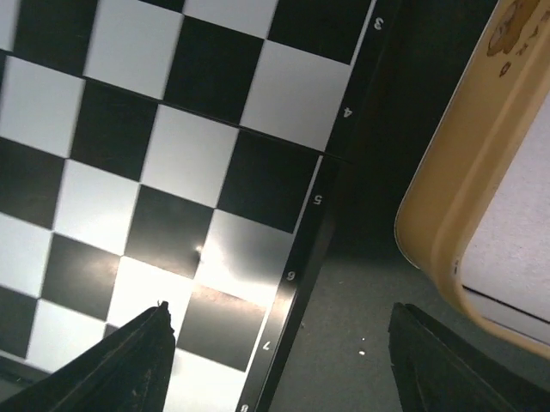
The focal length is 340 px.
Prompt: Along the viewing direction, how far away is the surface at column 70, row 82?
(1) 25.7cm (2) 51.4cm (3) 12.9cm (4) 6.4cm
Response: 3

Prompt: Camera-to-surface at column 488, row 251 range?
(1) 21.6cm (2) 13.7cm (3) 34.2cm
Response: 2

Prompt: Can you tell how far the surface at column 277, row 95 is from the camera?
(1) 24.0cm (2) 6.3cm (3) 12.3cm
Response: 3

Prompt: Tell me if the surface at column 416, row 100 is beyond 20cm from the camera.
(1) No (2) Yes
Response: 1

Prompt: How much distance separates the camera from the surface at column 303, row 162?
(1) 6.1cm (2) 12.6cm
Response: 2

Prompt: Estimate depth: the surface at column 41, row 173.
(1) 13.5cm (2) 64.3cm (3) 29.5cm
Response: 1

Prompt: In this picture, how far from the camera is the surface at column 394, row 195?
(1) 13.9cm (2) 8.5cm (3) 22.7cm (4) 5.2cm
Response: 1

